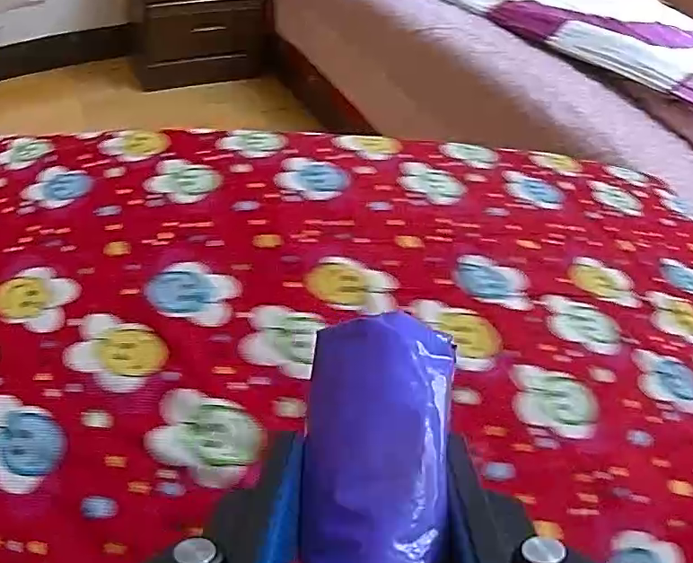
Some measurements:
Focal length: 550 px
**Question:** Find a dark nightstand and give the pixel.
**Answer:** (195,1)

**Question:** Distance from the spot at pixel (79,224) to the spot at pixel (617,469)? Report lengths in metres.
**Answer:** approx. 0.276 m

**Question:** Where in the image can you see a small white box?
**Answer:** no small white box in this image

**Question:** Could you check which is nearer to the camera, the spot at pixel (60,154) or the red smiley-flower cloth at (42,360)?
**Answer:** the red smiley-flower cloth at (42,360)

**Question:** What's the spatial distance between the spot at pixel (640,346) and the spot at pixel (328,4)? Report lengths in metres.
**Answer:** approx. 1.283 m

